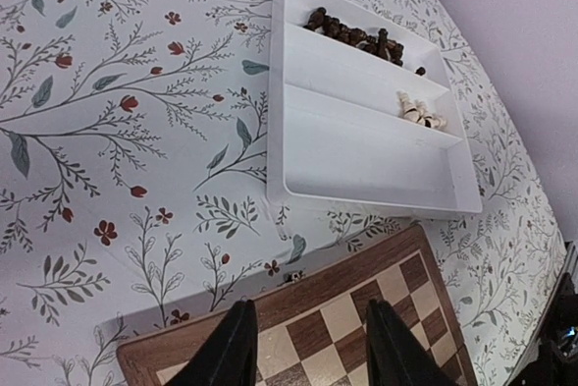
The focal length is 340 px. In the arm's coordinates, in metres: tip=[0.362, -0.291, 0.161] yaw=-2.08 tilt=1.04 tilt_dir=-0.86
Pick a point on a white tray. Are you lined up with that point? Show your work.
White tray: at (341, 144)
Where the gripper would land if lowered straight down: (202, 308)
Offset right in the image: about 0.121 m
Offset up in the image: about 0.163 m
Image right, in the arm's axes = (cos(yaw), sin(yaw)) = (cos(-2.08), sin(-2.08)) = (-0.487, -0.873)
Image up, in the arm's axes = (-sin(yaw), cos(yaw)) = (0.873, -0.487)
Move = offset right * image right + offset up * image up = 0.121 * (-0.487, -0.873) + 0.163 * (0.873, -0.487) = (0.083, -0.185) m
Goal = tip + move = (0.362, -0.291) + (0.083, -0.185) = (0.445, -0.476) m
Length of the move = sqrt(0.083^2 + (-0.185)^2) = 0.203 m
Lined up (within 0.02 m)? 0.203 >= 0.02, so no
